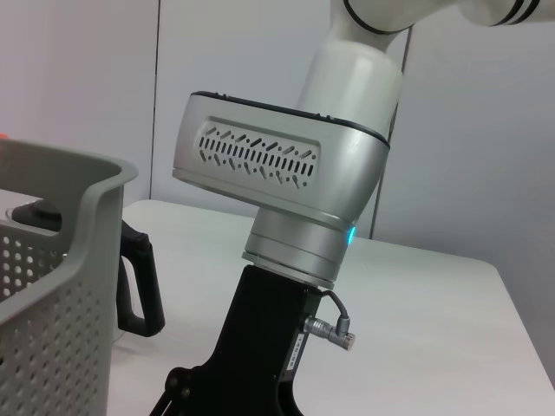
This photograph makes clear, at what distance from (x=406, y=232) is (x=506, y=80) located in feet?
0.877

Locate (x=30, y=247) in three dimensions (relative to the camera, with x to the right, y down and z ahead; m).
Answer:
(-0.171, 0.026, 0.377)

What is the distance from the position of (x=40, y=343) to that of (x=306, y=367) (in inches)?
10.95

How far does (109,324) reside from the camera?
1.092 feet

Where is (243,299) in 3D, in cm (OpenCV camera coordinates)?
(-1.5, 4.5, 26.9)

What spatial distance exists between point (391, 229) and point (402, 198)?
53mm

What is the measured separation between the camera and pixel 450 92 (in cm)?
78.4

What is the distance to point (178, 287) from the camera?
1.985ft

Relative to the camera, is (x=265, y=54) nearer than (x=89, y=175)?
No

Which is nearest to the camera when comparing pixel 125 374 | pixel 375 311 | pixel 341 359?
pixel 125 374

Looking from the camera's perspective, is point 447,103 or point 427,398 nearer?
point 427,398

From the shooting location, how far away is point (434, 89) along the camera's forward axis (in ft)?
2.584

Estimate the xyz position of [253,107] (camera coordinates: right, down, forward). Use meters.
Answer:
(-0.009, -0.050, 0.253)

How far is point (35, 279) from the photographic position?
0.383 metres

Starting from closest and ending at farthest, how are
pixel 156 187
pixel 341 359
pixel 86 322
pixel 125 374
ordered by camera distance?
1. pixel 86 322
2. pixel 125 374
3. pixel 341 359
4. pixel 156 187

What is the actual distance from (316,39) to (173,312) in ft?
1.567

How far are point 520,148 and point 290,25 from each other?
0.389 meters

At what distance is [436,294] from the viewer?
26.60 inches

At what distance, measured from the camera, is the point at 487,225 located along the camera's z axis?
821 millimetres

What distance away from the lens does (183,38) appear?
2.772 ft

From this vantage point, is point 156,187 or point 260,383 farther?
point 156,187

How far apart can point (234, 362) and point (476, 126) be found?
0.644m

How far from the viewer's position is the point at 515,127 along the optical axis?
77.9 cm
